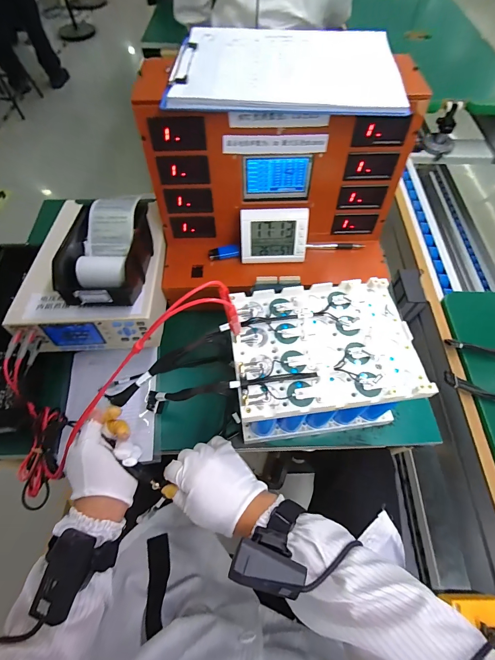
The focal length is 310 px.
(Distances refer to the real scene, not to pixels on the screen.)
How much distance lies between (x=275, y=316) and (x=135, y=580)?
433 millimetres

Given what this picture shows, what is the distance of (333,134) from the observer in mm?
447

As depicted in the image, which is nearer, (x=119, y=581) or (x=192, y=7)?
(x=119, y=581)

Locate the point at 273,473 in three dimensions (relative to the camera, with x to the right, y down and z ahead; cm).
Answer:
(8.3, 46.4, 100.1)

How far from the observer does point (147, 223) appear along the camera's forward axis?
526mm

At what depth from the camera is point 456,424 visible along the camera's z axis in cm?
50.2

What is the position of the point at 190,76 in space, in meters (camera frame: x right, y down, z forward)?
(-0.078, -0.346, 0.422)

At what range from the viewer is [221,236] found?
572 mm

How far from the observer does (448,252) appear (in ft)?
3.82

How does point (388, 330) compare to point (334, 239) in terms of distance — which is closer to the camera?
point (388, 330)

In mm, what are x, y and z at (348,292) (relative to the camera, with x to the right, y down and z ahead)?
(147, -55, 451)

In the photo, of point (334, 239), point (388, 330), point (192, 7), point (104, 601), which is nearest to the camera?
point (104, 601)

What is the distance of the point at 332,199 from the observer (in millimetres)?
522

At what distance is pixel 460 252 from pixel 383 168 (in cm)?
89.6

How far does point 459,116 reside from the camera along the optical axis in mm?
1191

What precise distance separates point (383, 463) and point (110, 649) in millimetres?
487

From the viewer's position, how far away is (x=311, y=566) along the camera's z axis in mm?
309

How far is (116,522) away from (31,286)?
15.41 inches

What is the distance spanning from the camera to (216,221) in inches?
21.77

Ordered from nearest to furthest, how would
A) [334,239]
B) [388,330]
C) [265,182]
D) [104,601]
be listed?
[104,601] < [388,330] < [265,182] < [334,239]

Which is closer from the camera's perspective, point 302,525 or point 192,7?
point 302,525

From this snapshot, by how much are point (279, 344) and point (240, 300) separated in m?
0.09

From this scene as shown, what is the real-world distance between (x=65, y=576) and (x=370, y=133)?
2.096 ft
